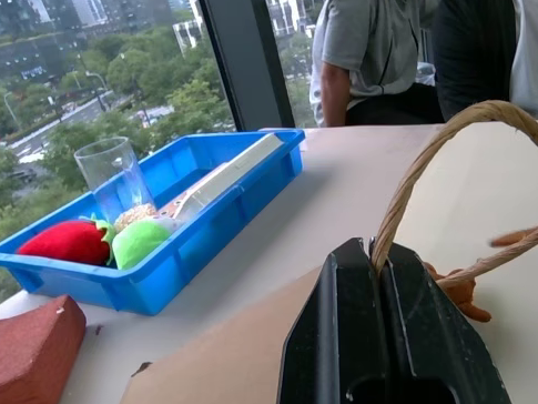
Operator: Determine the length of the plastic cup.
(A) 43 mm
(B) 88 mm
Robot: B
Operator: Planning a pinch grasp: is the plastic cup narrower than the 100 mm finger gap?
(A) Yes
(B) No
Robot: A
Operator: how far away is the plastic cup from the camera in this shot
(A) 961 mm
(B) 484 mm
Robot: B
